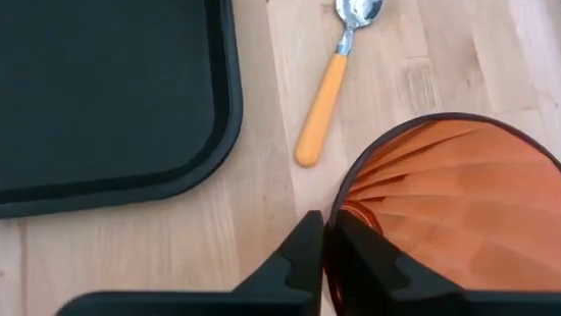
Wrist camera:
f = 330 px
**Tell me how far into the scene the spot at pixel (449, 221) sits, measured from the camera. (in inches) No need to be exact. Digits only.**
5

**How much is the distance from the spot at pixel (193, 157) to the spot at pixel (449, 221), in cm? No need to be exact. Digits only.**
18

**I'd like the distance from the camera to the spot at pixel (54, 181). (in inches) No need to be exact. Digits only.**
9

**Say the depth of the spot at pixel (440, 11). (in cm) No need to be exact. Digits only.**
30

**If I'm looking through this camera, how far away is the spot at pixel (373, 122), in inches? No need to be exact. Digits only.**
11

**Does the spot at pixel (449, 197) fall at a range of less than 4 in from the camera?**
Nope.

